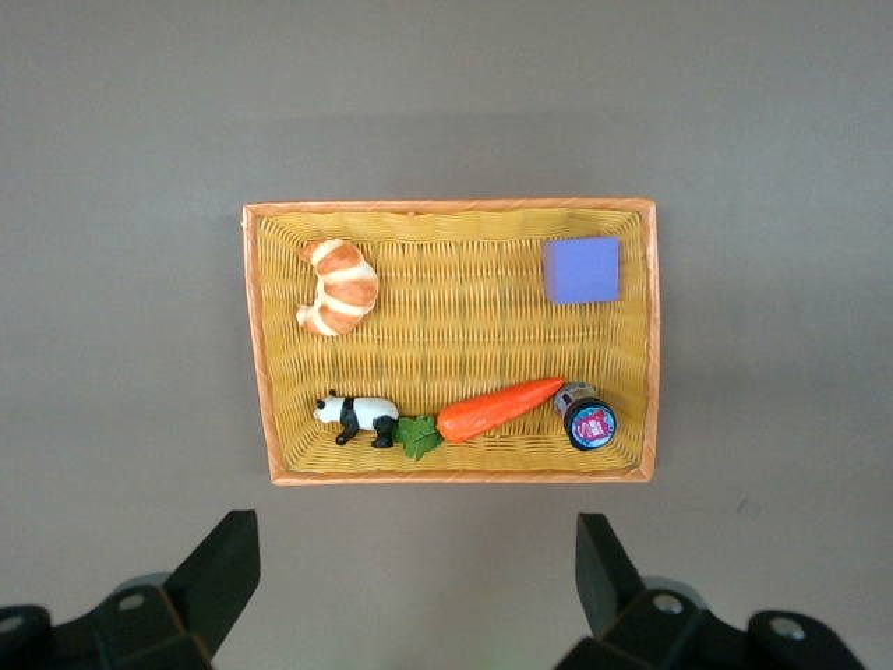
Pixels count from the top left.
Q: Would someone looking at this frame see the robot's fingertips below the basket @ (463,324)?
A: Yes.
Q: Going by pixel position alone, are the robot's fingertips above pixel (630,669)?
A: Yes.
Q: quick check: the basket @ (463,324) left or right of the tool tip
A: Right!
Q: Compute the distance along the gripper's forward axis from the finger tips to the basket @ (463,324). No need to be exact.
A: Close to 0.43 m.
